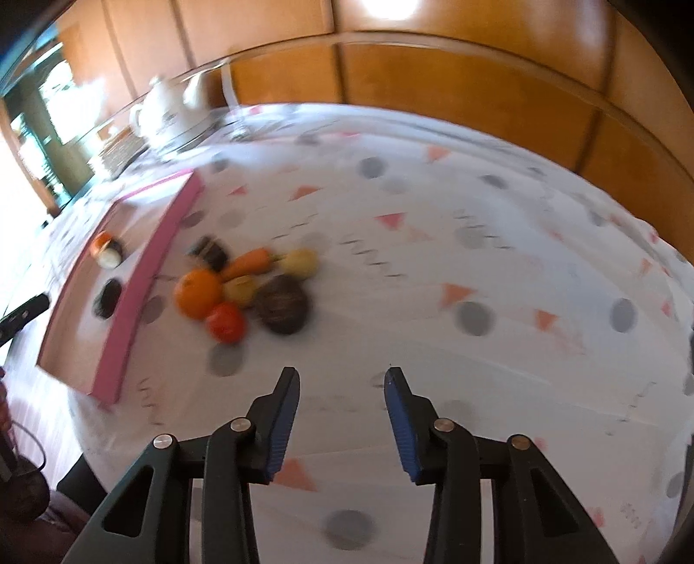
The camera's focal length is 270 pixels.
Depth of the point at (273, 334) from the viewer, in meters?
The depth is 0.190 meters.
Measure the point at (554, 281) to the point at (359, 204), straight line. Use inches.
About 8.2 inches apart.
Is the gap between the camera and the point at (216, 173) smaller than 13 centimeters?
no
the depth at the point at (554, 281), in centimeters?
It's roughly 18.9 centimeters from the lens.
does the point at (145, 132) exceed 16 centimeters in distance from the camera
yes
